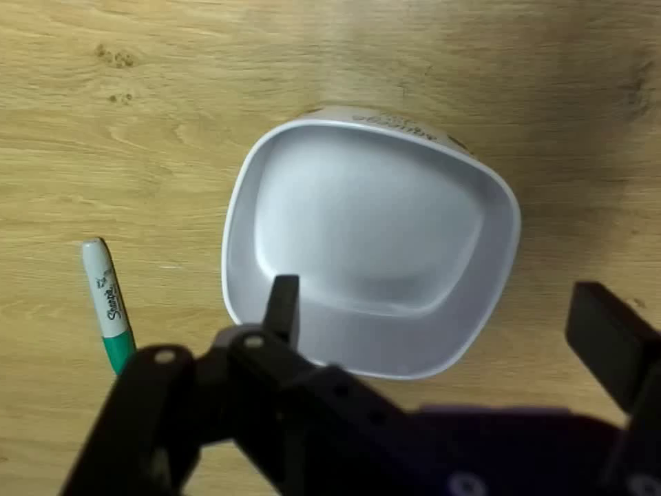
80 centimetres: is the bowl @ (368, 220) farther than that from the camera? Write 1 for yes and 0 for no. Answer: 0
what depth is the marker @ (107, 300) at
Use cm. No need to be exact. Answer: 41
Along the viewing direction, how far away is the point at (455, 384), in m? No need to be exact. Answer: 0.44
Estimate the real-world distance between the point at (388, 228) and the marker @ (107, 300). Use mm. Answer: 233
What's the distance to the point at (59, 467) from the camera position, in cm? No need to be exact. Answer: 55
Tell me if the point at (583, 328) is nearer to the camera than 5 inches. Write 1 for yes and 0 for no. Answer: 0
